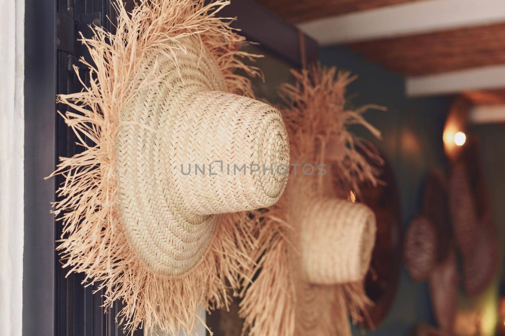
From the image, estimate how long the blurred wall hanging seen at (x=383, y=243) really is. 0.55 m, roughly.
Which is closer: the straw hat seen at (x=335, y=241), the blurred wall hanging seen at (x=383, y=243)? Pretty sure it's the straw hat.
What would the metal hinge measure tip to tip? It's about 0.08 m long.
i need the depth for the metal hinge Depth: 1.04 m.
